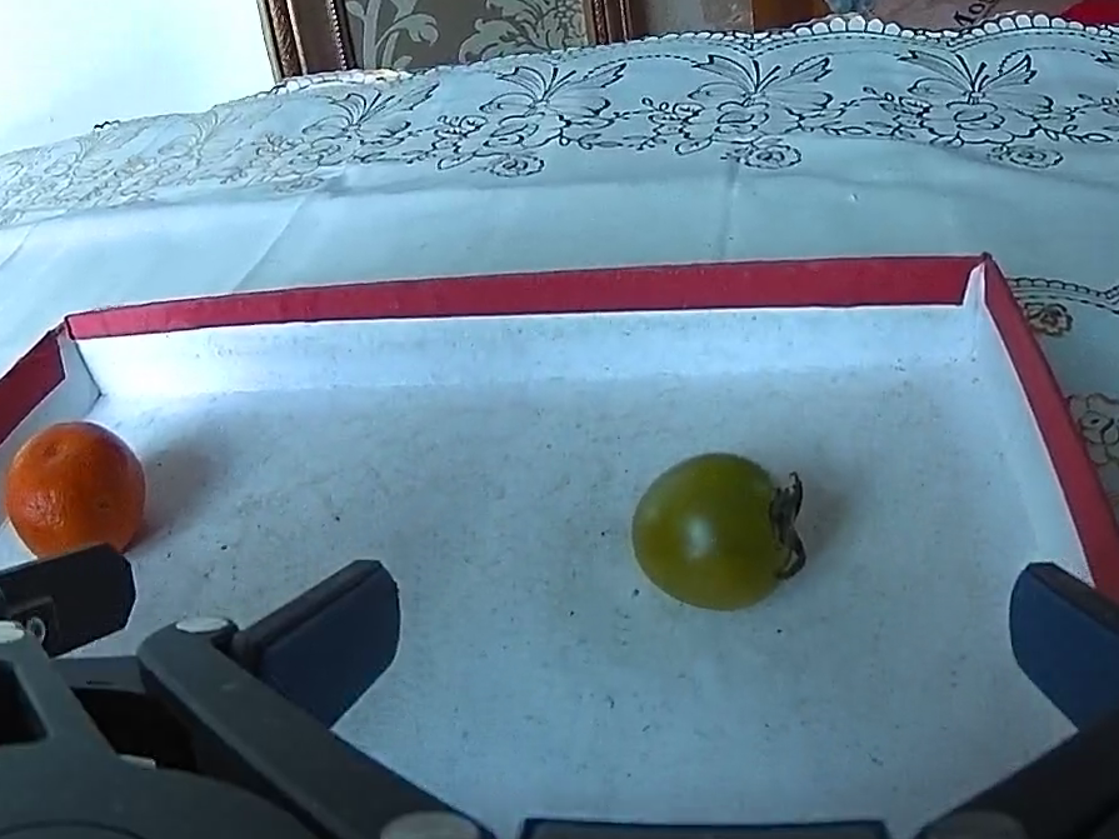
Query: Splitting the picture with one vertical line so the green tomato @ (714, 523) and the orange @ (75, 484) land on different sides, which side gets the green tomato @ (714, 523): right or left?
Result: right
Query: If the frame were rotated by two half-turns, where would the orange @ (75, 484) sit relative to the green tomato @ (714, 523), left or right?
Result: left
